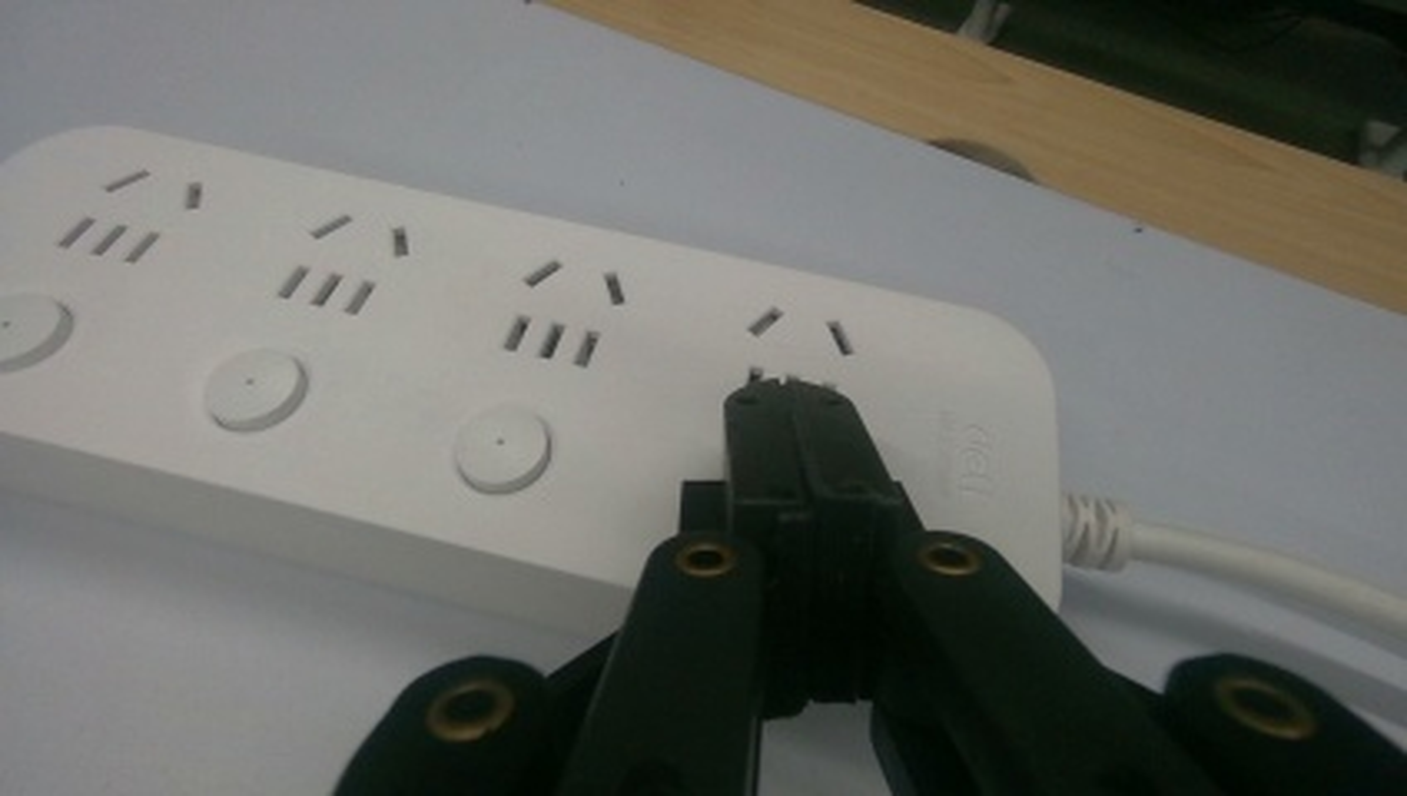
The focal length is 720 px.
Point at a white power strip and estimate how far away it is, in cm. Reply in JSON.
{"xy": [379, 379], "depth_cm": 11.9}
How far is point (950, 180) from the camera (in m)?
0.203
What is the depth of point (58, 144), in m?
0.142
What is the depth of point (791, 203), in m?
0.193
